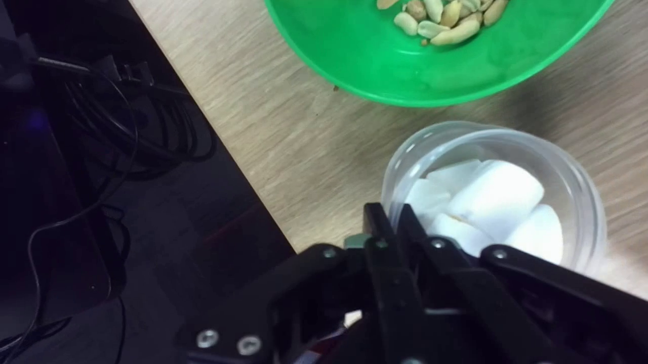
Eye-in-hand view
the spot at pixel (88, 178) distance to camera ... 26 cm
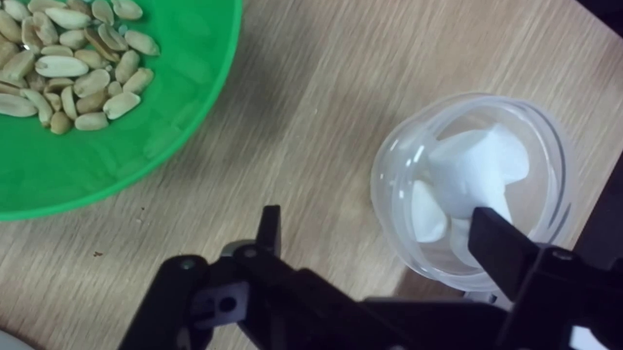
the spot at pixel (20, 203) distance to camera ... 12 cm
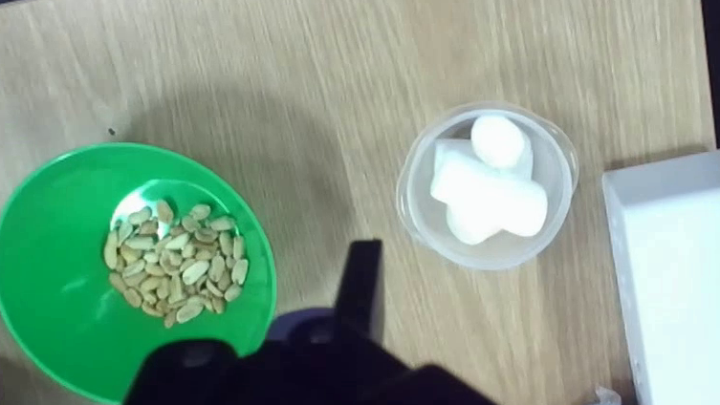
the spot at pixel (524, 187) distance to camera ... 38 cm
